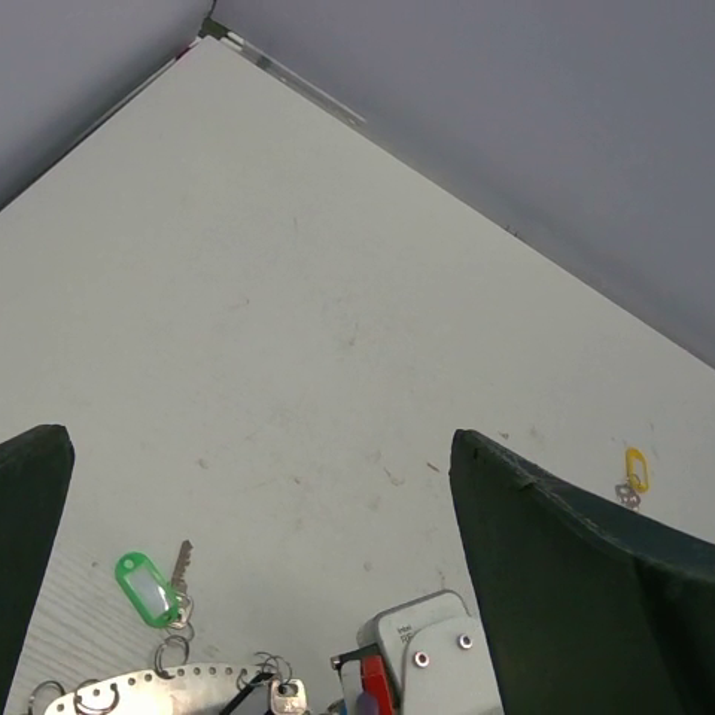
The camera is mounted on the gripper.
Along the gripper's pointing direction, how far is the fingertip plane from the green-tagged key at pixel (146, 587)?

2.3 in more.

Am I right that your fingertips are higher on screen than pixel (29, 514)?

Yes.

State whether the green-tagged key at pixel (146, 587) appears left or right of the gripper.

I'd say left.

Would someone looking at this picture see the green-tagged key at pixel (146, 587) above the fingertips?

No.

